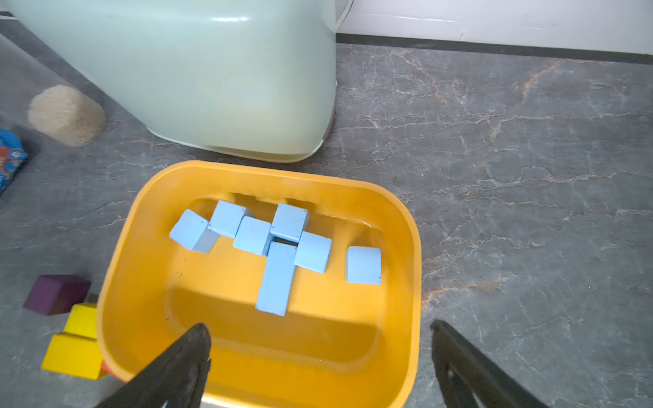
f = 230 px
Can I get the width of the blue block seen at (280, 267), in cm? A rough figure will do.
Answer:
3 cm
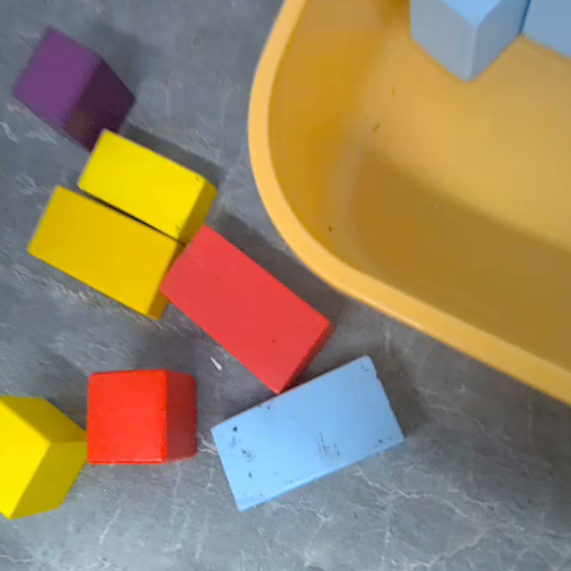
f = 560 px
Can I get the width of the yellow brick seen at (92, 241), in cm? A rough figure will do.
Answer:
3 cm
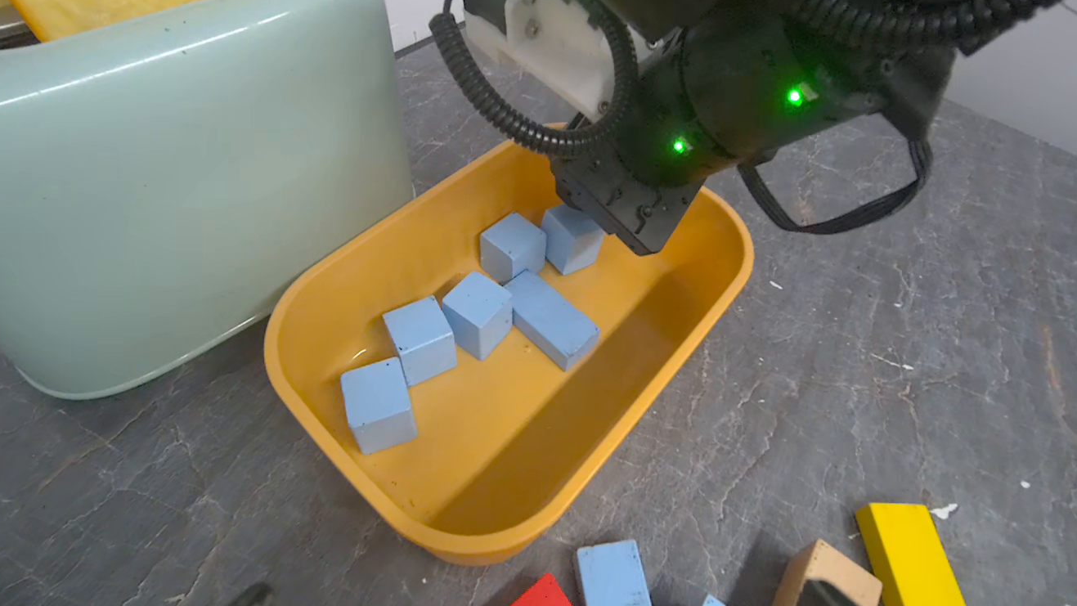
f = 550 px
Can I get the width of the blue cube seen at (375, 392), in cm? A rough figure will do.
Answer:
3 cm
